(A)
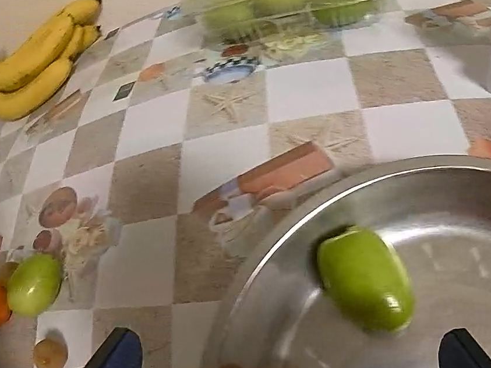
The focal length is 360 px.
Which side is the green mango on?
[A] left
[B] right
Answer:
B
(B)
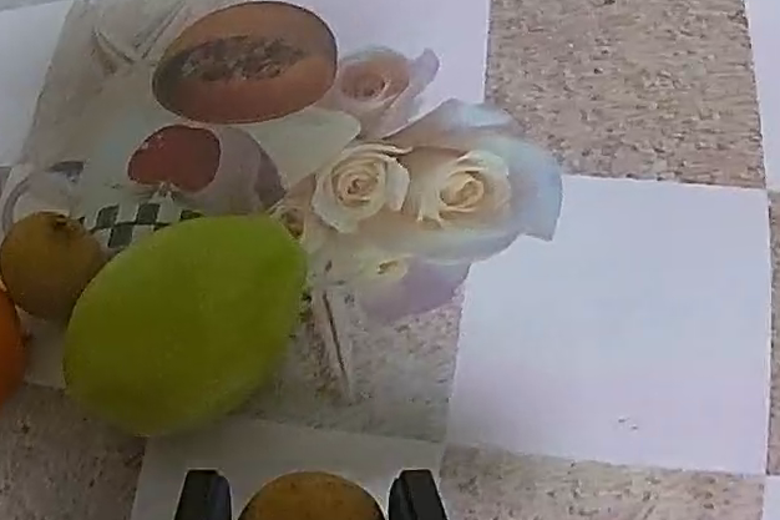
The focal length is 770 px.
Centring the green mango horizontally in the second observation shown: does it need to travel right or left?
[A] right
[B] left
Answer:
A
